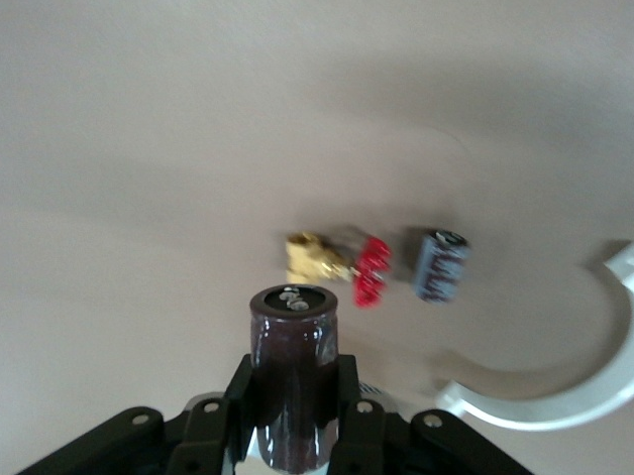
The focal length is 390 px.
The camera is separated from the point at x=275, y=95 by 10 inches.
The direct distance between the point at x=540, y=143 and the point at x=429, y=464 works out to 9 inches.
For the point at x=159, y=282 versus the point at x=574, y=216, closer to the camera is the point at x=574, y=216.
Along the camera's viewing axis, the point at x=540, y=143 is 10 inches out.
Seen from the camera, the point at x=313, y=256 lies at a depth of 11 inches.
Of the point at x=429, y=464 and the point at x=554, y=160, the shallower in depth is the point at x=429, y=464.
